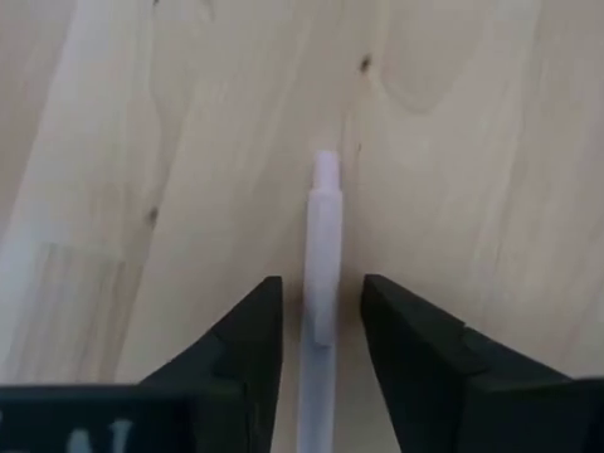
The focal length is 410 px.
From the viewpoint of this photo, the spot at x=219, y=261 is 11 centimeters away.
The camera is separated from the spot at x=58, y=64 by 12 centimeters.
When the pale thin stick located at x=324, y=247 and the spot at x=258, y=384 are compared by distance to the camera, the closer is the spot at x=258, y=384.
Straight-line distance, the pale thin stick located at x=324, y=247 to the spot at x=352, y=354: 3 centimeters.
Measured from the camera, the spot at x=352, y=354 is 10 centimeters away.
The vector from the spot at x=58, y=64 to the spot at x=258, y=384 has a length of 11 centimeters.
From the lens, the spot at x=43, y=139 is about 12 centimeters away.
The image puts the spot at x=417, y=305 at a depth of 9 centimeters.
